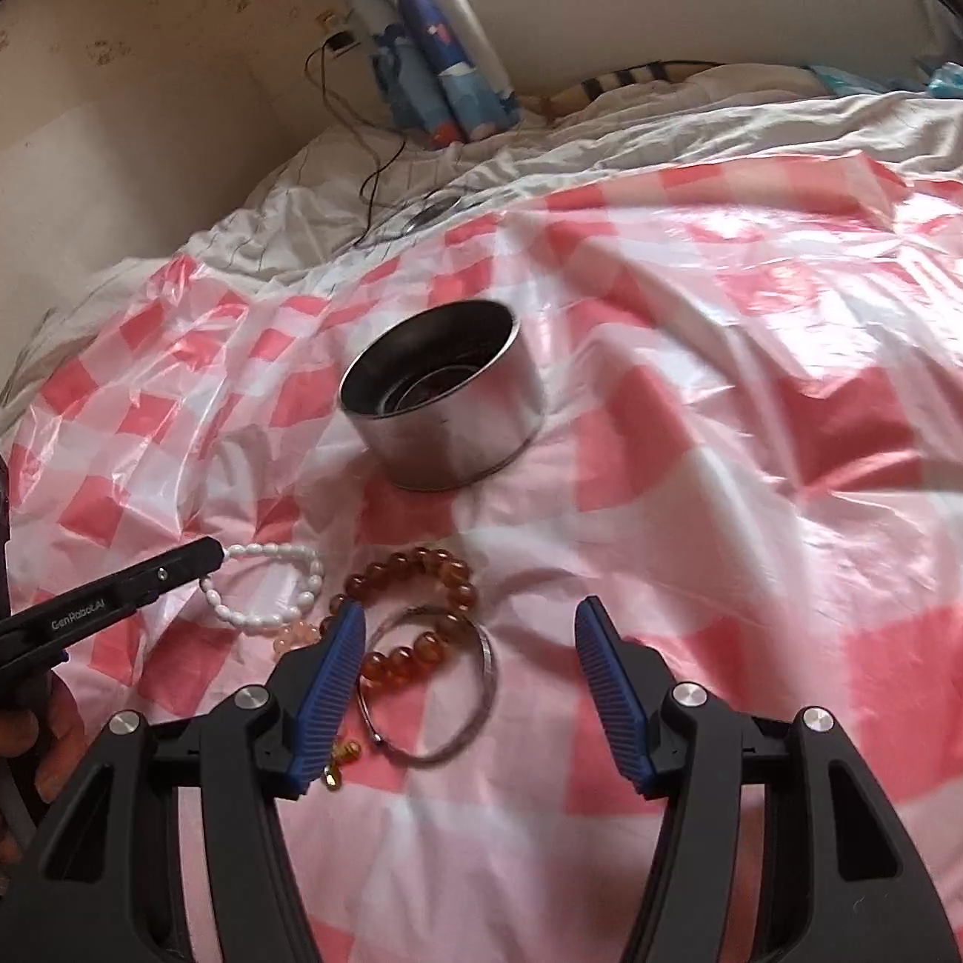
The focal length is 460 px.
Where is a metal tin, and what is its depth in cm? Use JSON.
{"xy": [445, 395], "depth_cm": 18.0}
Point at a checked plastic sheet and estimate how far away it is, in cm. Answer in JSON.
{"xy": [795, 456], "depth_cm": 14.1}
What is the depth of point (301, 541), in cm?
23.6
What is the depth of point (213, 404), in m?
0.400
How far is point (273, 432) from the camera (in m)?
0.308
